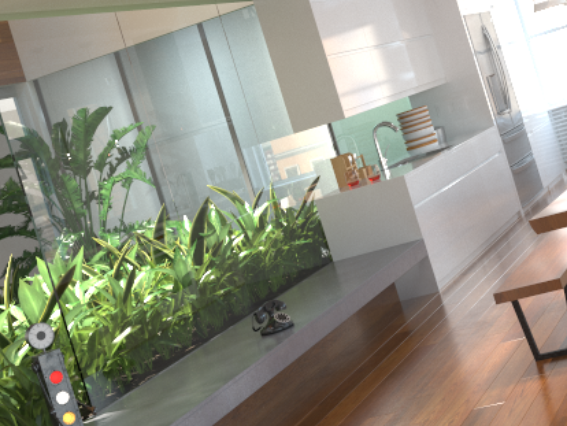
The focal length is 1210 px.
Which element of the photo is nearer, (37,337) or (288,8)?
(37,337)

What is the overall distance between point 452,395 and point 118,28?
2.74m

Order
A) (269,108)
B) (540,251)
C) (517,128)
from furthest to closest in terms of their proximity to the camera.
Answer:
(517,128) → (269,108) → (540,251)

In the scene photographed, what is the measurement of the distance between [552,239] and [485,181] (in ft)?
11.0

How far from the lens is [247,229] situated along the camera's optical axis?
24.4ft

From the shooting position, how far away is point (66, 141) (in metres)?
6.05

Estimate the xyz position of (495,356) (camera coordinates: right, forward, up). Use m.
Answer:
(1.03, 5.91, -0.70)

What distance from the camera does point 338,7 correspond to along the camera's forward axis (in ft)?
27.9

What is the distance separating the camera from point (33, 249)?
9.59 metres

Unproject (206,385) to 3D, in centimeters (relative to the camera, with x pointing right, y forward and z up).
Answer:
(-34, 559, -76)

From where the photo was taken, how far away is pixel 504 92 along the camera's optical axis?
10.7 m

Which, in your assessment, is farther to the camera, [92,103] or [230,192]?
[230,192]

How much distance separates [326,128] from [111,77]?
2625mm

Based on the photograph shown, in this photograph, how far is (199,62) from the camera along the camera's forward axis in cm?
740

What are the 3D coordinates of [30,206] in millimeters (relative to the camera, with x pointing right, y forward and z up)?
(-1135, 5704, 40)

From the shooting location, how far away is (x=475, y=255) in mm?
9030

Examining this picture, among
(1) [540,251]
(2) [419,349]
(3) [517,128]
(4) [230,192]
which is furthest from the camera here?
(3) [517,128]

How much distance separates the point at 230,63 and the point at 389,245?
5.34 feet

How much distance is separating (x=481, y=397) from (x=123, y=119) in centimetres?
246

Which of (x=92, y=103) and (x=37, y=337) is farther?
(x=92, y=103)

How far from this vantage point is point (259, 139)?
786 centimetres

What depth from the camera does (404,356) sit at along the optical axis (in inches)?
258

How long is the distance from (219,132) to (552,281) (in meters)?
2.76
